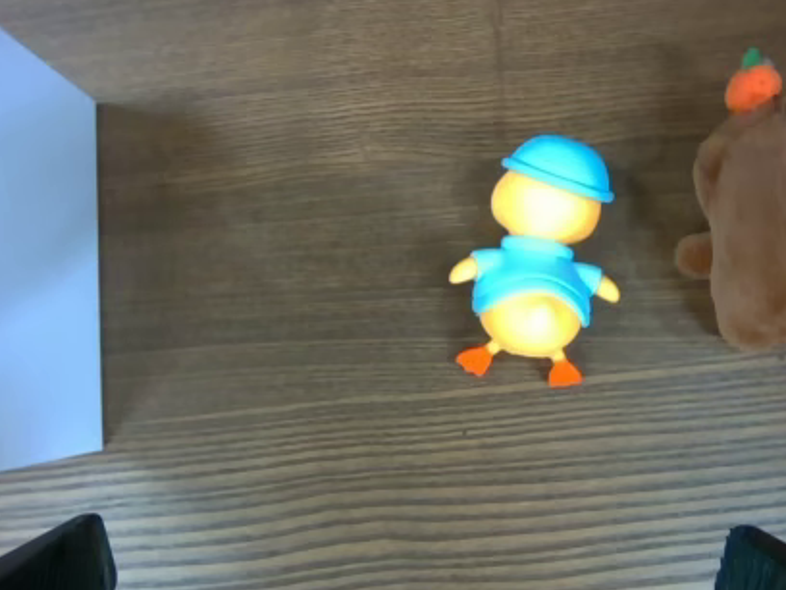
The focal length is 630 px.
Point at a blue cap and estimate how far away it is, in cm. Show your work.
Position in the image: (553, 157)
Opposite edges: (518, 147), (607, 178)
Apparent span = √((607 - 518)² + (178 - 147)²) = 94 px
Real span ≈ 4.3 cm
Distance = focal length · real span / apparent span = 630 · 4.3 / 94 = 28.8 cm
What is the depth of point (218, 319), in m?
0.327
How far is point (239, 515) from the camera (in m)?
0.318
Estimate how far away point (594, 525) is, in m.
0.311
